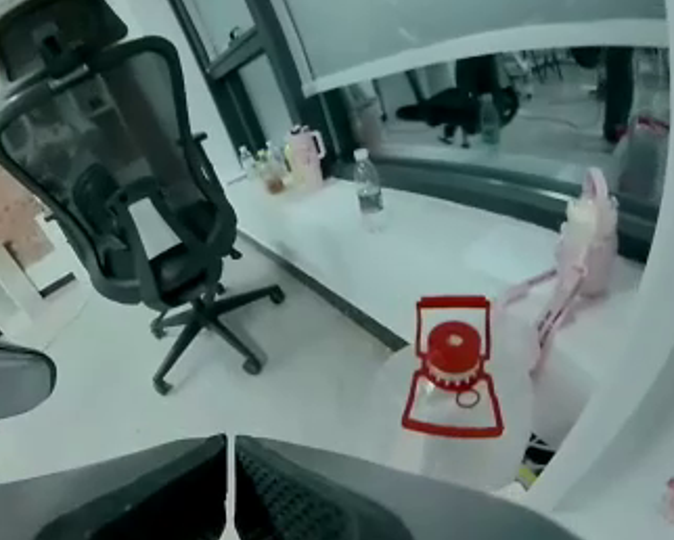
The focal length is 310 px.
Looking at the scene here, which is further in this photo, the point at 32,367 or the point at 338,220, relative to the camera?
the point at 338,220

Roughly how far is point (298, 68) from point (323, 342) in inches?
42.65

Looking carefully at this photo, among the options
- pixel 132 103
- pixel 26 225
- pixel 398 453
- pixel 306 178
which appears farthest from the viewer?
pixel 26 225

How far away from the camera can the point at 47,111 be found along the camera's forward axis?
1.529 feet

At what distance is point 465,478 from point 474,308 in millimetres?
222

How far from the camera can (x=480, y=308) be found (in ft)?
1.489

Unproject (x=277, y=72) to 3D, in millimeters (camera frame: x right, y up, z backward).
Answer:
(-198, 807, -1160)

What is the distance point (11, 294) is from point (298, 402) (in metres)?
2.729

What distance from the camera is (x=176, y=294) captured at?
843mm

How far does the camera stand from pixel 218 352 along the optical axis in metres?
1.179

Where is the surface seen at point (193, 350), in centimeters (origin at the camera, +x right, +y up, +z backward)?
(-60.2, -35.2, -122.1)

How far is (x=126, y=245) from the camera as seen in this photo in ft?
2.414

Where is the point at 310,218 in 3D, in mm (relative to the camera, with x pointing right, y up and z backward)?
(-87, 180, -1105)

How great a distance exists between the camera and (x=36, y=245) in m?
2.066

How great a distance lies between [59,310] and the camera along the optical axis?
1.893 m

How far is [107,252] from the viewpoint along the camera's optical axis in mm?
729

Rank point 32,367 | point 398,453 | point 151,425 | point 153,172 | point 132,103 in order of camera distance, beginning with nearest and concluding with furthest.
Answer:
point 32,367
point 398,453
point 132,103
point 153,172
point 151,425

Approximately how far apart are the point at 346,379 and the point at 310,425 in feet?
0.616

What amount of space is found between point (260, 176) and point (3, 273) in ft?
8.123

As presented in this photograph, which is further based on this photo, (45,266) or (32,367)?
(45,266)

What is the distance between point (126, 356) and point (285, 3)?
1724 mm

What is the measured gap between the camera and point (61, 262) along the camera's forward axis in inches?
90.33

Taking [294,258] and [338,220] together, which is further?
[294,258]
